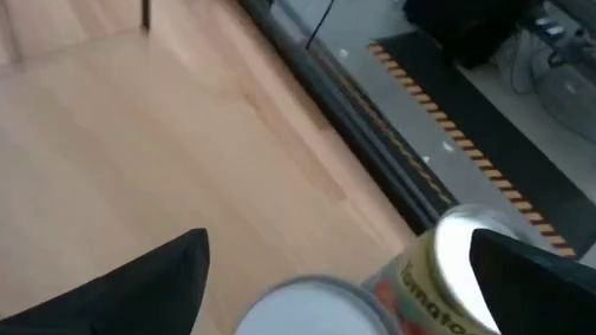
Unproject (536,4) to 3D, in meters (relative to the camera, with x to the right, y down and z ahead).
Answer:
(1.479, -1.012, 2.328)

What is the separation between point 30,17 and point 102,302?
0.42 meters

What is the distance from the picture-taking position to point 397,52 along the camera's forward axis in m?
2.23

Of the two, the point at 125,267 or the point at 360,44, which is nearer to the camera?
the point at 125,267

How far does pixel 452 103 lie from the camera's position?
2.08 m

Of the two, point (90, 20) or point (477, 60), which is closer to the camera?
point (90, 20)

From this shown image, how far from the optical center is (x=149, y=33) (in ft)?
1.14

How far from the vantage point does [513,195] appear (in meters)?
1.77

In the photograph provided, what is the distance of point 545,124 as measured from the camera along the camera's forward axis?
225.6 cm

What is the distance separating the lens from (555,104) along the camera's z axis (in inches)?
95.07

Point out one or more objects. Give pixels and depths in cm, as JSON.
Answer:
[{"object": "white-topped can", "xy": [310, 334], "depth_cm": 13.6}]

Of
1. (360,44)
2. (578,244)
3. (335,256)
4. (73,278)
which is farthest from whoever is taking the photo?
(360,44)

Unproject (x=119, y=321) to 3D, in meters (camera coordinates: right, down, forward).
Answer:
(-0.030, 0.026, 0.065)

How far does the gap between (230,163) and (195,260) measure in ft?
0.66

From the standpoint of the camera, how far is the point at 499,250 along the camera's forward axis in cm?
9.0

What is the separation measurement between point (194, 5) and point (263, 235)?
1.076 ft

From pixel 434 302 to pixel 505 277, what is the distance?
100mm

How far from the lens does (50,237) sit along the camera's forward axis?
221mm
